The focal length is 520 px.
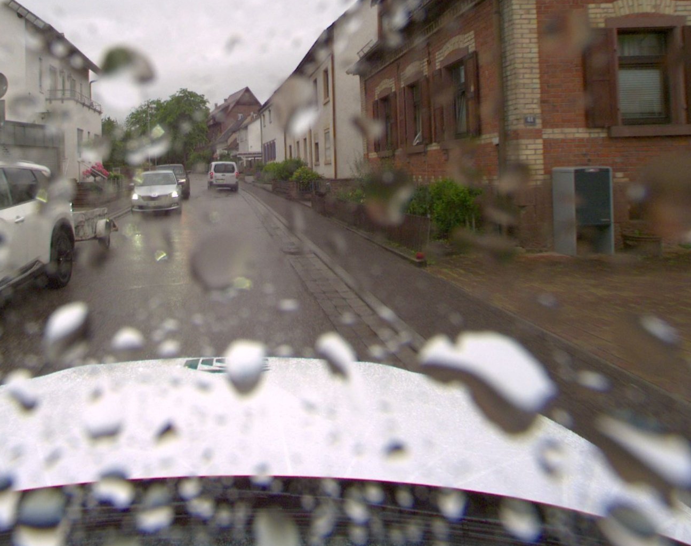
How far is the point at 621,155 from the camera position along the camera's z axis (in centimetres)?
919

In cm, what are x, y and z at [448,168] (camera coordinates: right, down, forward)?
(207, -219, 1142)

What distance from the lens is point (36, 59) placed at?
18204 mm

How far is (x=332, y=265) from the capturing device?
26.1ft

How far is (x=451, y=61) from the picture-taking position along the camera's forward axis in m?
10.7

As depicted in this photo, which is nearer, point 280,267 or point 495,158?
point 280,267

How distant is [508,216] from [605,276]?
2114 mm

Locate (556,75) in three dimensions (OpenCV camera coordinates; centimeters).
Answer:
(325, -312, 875)

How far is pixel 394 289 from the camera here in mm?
6570

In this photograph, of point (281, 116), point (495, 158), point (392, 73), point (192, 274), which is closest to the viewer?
point (192, 274)

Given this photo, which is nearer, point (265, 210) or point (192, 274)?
point (192, 274)

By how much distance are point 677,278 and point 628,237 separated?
1.66 meters

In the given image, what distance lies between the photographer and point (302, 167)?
1013 inches

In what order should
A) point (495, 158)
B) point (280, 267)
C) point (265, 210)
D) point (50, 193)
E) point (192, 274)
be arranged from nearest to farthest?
1. point (50, 193)
2. point (192, 274)
3. point (280, 267)
4. point (495, 158)
5. point (265, 210)

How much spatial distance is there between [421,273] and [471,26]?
17.0 ft

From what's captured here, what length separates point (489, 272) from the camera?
7.47 m

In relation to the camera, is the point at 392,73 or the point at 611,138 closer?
the point at 611,138

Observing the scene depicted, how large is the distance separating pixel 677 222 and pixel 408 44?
6536mm

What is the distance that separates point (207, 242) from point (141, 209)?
6854mm

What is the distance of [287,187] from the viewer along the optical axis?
73.4 ft

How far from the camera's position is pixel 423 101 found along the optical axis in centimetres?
1272

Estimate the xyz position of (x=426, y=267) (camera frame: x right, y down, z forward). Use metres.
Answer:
(1.03, -0.12, 7.74)

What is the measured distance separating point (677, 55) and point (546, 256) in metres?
3.89
